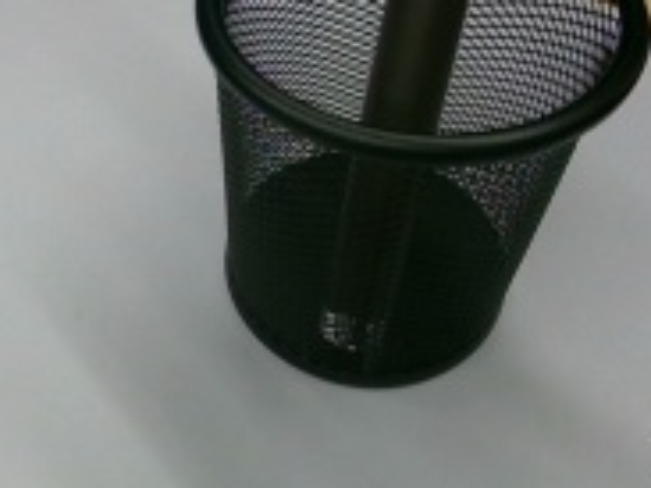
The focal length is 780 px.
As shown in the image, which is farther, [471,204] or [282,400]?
[282,400]

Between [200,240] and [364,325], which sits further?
[200,240]

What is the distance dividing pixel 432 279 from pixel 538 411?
0.199ft

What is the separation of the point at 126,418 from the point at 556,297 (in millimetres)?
130

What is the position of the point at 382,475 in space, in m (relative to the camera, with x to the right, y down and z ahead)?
(0.014, 0.060, 0.203)

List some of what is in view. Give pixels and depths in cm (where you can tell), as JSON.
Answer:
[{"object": "mesh cup", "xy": [439, 247]}, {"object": "dark brush", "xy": [414, 19], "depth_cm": 15.9}]

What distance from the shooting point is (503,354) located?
22.6 cm

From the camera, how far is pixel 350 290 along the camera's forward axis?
0.183 m

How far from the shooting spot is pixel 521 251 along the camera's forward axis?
0.191 meters

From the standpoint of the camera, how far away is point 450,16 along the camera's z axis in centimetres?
15.9

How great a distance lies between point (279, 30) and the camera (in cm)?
20.1

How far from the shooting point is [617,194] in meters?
0.264

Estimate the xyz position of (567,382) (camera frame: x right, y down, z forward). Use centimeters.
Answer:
(6.6, 3.8, 22.2)

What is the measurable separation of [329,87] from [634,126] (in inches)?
4.79

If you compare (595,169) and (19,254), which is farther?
(595,169)

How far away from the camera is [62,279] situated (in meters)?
0.230

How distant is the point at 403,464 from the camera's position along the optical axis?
20.5 centimetres

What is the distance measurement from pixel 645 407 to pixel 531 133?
0.375 feet
